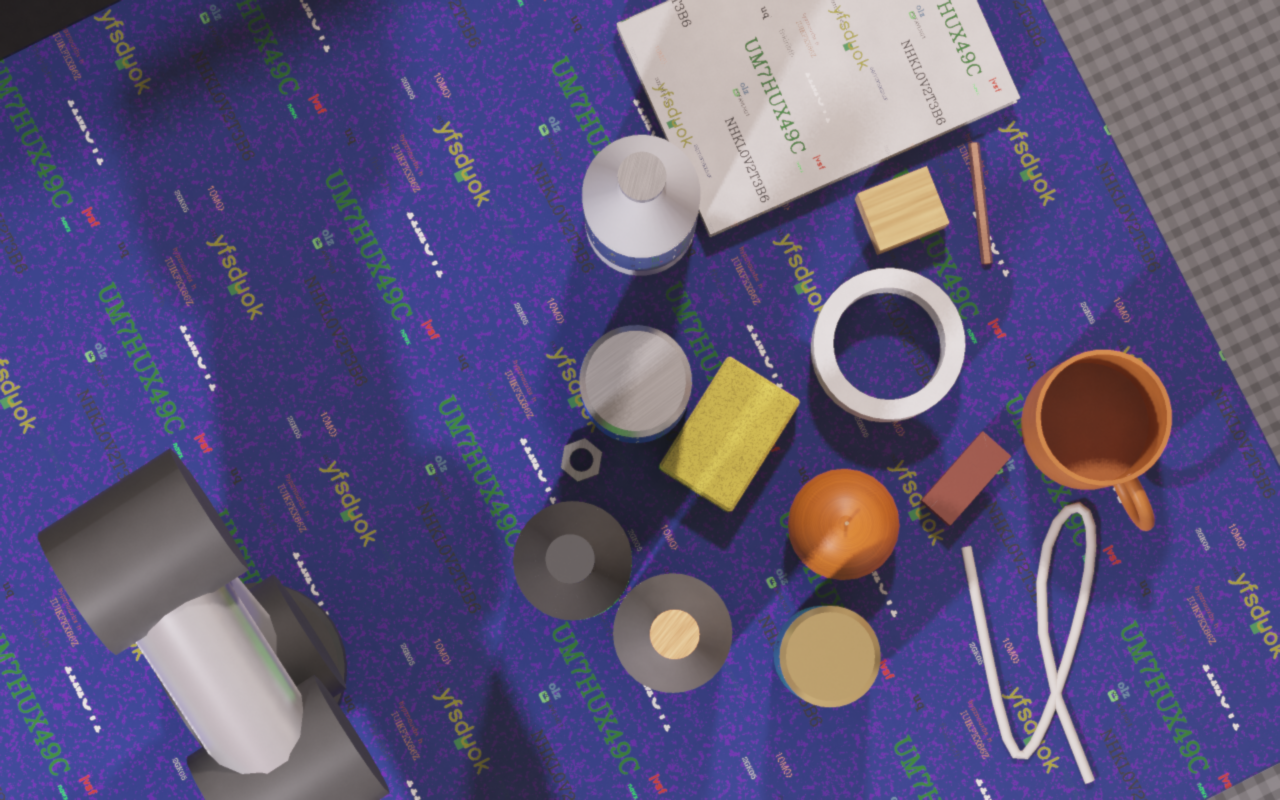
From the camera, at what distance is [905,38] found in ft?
9.466

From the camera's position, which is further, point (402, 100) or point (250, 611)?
point (402, 100)

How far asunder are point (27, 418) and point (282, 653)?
28.6cm

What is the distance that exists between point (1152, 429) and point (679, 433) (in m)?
0.320

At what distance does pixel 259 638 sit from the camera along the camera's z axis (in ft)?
8.694

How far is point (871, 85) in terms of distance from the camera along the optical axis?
2.884 meters

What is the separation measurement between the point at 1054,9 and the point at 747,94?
80.0 cm

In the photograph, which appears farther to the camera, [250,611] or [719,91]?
[719,91]

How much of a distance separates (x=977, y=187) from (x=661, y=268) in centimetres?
22.4

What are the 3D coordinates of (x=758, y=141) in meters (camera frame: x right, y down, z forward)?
(0.080, -0.176, 2.882)

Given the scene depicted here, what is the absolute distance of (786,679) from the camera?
109.05 inches

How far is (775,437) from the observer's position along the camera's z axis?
285.9 cm

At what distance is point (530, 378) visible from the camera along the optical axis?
9.507 ft

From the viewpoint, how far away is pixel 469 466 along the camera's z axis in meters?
2.895

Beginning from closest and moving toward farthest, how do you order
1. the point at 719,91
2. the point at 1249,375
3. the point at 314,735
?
the point at 314,735
the point at 719,91
the point at 1249,375

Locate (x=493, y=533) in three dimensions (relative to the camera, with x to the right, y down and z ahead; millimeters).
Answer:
(-100, 91, 2892)

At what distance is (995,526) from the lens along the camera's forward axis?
9.494 ft
